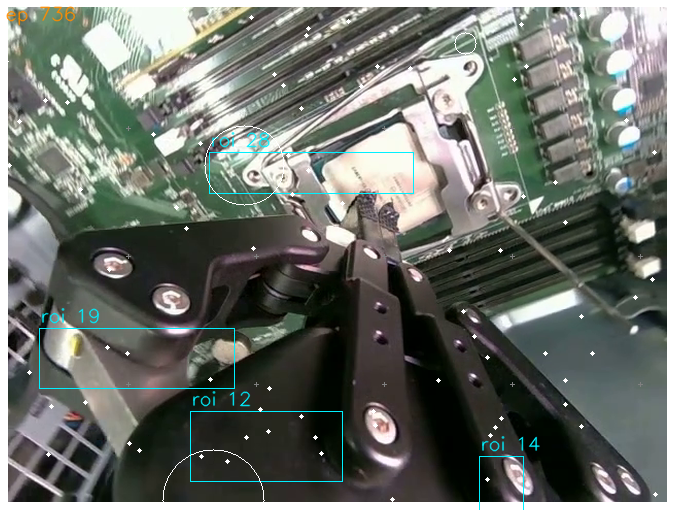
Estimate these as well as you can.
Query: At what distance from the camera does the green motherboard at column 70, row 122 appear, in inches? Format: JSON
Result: {"value_in": 6.5}
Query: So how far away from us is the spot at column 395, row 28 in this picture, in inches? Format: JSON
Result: {"value_in": 5.5}
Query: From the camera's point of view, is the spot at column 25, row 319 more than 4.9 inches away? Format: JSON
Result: {"value": true}
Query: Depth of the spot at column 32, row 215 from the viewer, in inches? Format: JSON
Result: {"value_in": 8.0}
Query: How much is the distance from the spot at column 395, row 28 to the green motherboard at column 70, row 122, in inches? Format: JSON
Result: {"value_in": 5.2}
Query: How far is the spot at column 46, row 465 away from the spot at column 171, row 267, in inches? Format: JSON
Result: {"value_in": 7.9}
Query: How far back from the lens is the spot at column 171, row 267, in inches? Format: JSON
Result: {"value_in": 3.0}
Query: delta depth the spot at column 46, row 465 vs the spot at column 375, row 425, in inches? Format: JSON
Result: {"value_in": 5.6}
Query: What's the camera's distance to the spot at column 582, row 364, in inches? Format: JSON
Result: {"value_in": 6.8}
